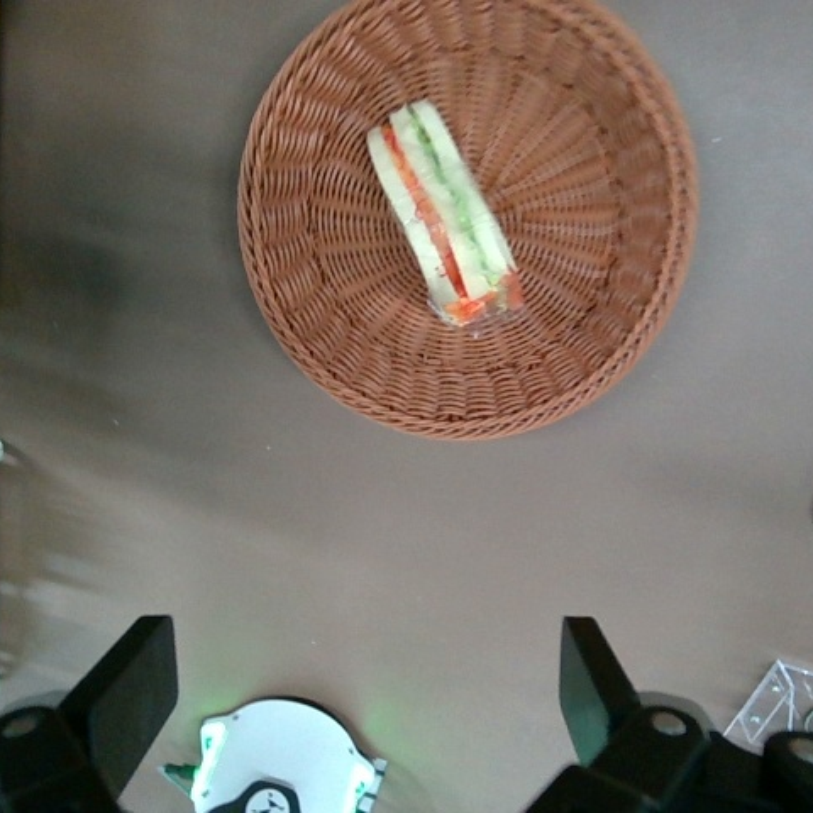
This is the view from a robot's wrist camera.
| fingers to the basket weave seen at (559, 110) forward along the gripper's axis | 0.301 m |
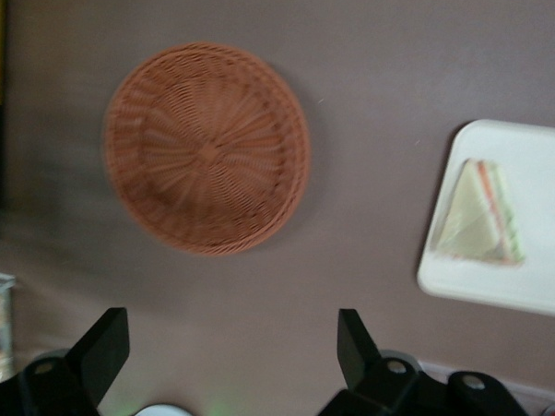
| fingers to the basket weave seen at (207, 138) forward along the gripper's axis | 0.383 m |
